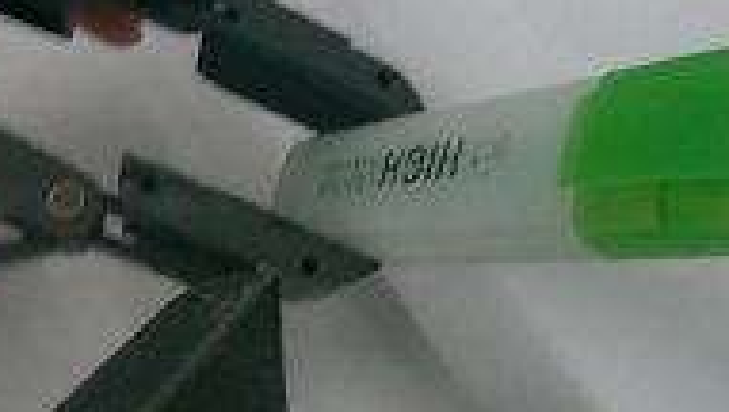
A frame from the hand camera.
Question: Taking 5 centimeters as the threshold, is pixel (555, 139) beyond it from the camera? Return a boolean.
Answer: True

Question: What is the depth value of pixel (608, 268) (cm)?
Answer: 18 centimeters

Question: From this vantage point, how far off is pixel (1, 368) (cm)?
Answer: 21 centimeters

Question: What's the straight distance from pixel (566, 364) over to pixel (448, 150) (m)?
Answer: 0.07 meters

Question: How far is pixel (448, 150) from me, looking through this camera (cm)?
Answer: 12 centimeters

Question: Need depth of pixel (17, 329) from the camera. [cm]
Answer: 22 centimeters

